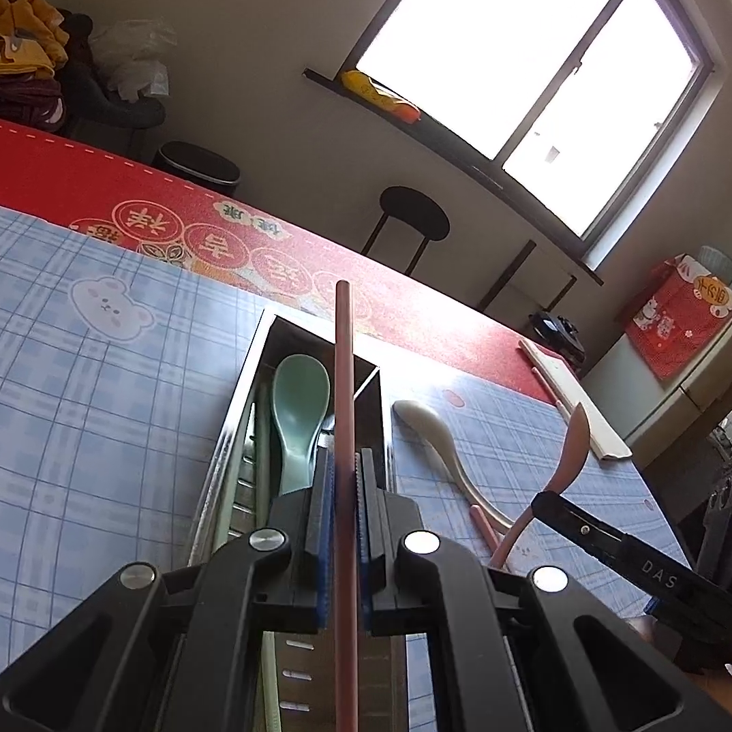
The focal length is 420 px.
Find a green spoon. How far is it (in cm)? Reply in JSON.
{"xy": [299, 410], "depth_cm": 24.9}
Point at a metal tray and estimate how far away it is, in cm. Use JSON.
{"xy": [236, 417], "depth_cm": 18.9}
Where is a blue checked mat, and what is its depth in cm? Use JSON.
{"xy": [5, 376], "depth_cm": 16.6}
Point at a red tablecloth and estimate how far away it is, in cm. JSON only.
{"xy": [73, 172], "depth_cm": 34.1}
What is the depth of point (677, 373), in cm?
142.4
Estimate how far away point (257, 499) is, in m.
0.21
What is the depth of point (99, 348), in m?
0.22
